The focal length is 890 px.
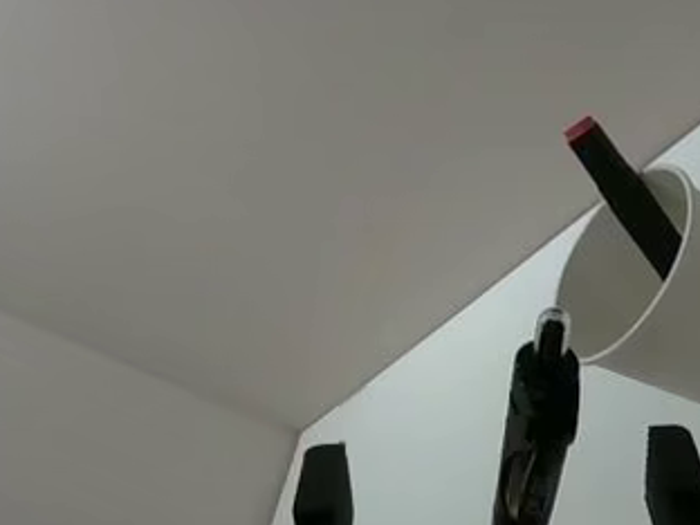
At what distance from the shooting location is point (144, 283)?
2.950 ft

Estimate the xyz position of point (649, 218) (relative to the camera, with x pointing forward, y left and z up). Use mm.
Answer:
(355, -124, 18)

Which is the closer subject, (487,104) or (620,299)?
(620,299)

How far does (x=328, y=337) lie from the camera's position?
35.46 inches

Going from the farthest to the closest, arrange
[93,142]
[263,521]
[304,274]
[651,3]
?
[263,521] → [304,274] → [93,142] → [651,3]

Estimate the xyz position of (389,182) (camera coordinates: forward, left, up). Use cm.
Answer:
(68.2, -3.1, 6.2)

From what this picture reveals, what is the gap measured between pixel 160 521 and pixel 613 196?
709 mm

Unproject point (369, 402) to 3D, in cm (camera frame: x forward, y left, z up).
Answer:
(87.6, -2.1, -13.6)

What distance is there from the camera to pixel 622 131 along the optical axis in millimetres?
574

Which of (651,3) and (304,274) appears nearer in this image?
(651,3)

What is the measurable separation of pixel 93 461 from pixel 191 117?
419mm

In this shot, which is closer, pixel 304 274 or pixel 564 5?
pixel 564 5

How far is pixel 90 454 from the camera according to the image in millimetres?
933

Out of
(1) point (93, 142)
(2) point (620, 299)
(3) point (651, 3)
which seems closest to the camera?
(2) point (620, 299)

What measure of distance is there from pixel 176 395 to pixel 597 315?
0.682 m

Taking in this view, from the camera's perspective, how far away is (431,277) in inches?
30.18

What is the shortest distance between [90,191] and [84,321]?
10.09 inches

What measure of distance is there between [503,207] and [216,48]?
240mm

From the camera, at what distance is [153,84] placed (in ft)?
2.155

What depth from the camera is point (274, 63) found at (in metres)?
0.610

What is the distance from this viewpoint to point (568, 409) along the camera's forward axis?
15.4cm

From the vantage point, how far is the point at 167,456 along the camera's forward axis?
95.9 cm

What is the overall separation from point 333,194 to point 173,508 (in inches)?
16.43
